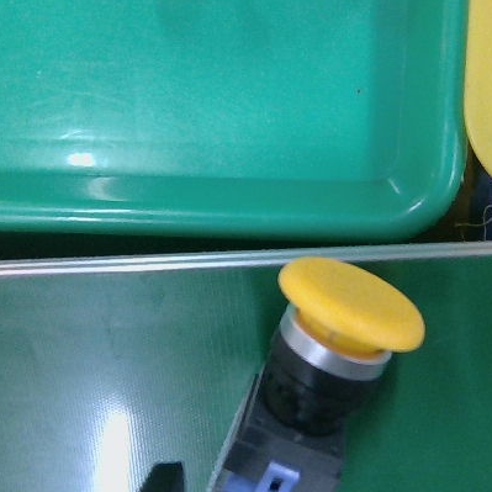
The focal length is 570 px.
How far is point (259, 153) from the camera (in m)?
0.228
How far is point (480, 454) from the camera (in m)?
0.176
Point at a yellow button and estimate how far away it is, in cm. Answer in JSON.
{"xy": [350, 308], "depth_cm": 14.0}
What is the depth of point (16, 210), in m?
0.214
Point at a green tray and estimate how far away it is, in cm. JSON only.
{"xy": [259, 104], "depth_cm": 22.5}
